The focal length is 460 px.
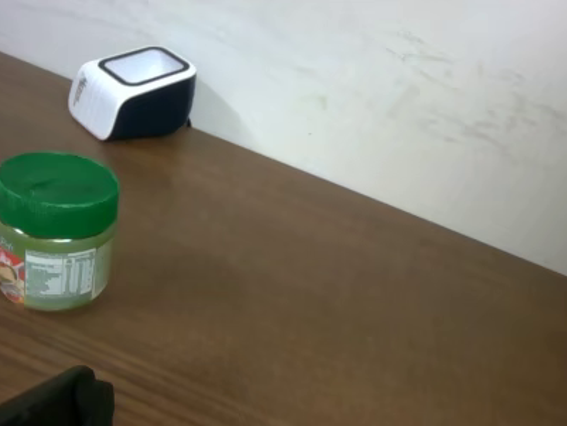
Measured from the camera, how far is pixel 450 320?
1.429ft

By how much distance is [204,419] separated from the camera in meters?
0.271

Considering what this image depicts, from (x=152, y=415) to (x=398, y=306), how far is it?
0.818 ft

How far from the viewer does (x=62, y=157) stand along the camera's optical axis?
0.310m

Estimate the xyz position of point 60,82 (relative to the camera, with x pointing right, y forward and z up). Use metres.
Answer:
(-0.292, 0.636, 0.171)

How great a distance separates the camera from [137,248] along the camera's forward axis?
392mm

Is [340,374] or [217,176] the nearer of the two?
[340,374]

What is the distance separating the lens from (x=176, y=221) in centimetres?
44.0

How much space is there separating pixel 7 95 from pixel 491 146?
584 mm

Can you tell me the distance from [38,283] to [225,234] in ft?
0.606

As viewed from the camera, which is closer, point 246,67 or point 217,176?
point 217,176

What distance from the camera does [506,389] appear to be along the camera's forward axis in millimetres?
372

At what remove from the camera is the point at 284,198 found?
0.547m

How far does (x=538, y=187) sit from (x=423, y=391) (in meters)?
0.368

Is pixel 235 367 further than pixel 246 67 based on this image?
No

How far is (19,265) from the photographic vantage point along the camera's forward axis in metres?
0.286

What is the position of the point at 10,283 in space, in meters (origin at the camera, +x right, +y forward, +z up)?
(-0.167, 0.296, -0.044)

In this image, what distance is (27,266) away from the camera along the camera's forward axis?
28.4 centimetres

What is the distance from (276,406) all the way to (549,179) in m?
0.477

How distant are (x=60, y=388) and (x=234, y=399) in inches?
8.93

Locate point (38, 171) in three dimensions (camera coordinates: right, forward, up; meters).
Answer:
(-0.146, 0.291, 0.024)

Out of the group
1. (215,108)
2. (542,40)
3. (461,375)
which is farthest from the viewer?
(215,108)

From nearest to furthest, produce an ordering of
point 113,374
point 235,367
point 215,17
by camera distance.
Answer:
1. point 113,374
2. point 235,367
3. point 215,17
